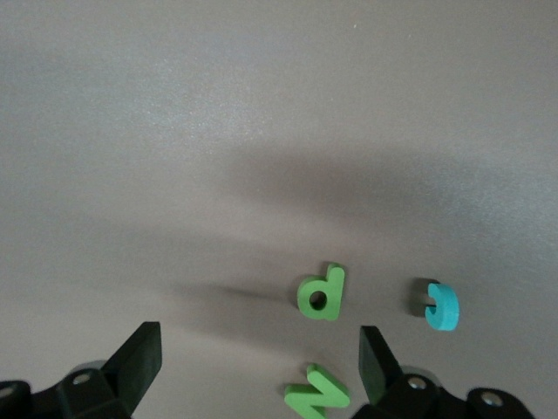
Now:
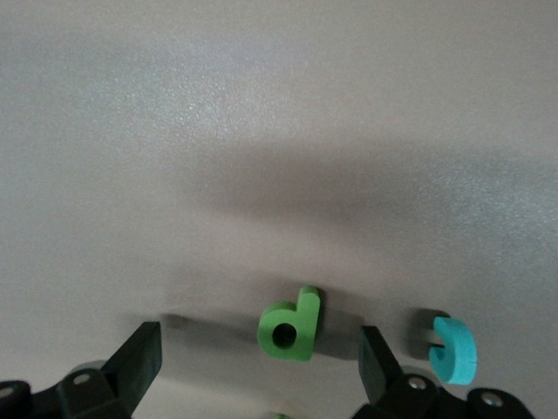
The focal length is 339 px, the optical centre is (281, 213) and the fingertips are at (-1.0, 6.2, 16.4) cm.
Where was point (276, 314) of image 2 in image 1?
[311, 284]
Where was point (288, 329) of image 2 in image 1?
[320, 295]
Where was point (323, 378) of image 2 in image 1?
[347, 332]
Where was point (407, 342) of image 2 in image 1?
[408, 303]
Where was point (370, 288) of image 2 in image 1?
[380, 263]
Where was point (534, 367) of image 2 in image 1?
[502, 319]
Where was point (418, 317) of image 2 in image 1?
[416, 284]
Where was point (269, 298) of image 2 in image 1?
[302, 271]
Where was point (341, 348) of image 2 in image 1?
[359, 309]
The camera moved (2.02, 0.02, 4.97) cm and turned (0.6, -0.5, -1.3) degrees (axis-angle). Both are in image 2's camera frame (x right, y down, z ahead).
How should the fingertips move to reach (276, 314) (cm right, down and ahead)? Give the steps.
Same point in image 1: (311, 284)
Lens distortion: small
Without the rotation = (311, 284) rotated by (-0.6, 0.5, 1.3) degrees = (312, 288)
Shift in x = 312 - 276 = 36 px
Pixels from centre = 312 - 281 = 31 px
Depth = (focal length × move right - pixels from centre × move ahead) / shift = (339 × 2.02 - 31 × 4.97) / 36 = (684.78 - 154.07) / 36 = 530.71 / 36 = 14.7 cm
Right of the camera = (x - centre x) × depth / focal length = (276 - 281) × 14.7 / 339 = -0.2 cm
Down from the camera = (y - centre y) × depth / focal length = (314 - 213) × 14.7 / 339 = 4.4 cm
Offset = (right, down, depth) - fingertips = (-0.2, 4.4, 14.7) - (-1.0, 6.2, 16.4) = (0.8, -1.8, -1.7) cm
Between the fingers? no
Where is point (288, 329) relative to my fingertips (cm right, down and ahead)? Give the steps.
Same point in image 1: (320, 295)
Lens distortion: small
Without the rotation = (320, 295) rotated by (-0.6, 0.5, 1.3) degrees = (321, 300)
Shift in x = 321 - 288 = 33 px
Pixels from centre = 321 - 281 = 40 px
Depth = (focal length × move right - pixels from centre × move ahead) / shift = (339 × 2.02 - 40 × 4.97) / 33 = (684.78 - 198.8) / 33 = 485.98 / 33 = 14.7 cm
Right of the camera = (x - centre x) × depth / focal length = (288 - 281) × 14.7 / 339 = 0.3 cm
Down from the camera = (y - centre y) × depth / focal length = (329 - 213) × 14.7 / 339 = 5.0 cm
Offset = (right, down, depth) - fingertips = (0.3, 5.0, 14.7) - (-1.0, 6.2, 16.4) = (1.3, -1.2, -1.7) cm
Between the fingers? maybe
